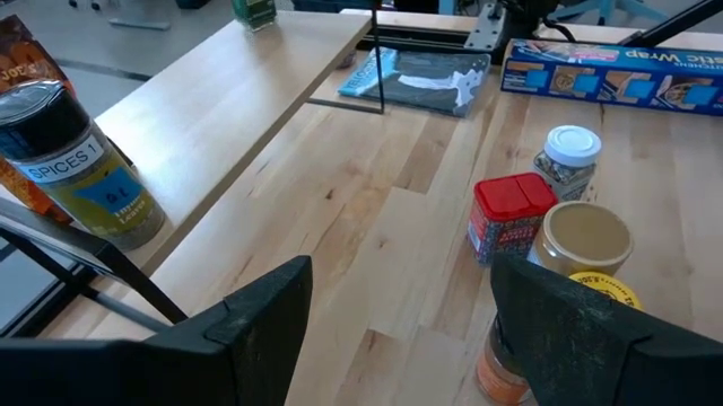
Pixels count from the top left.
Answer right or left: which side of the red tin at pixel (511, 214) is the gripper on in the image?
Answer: left
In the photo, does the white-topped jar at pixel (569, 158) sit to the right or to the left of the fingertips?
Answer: right
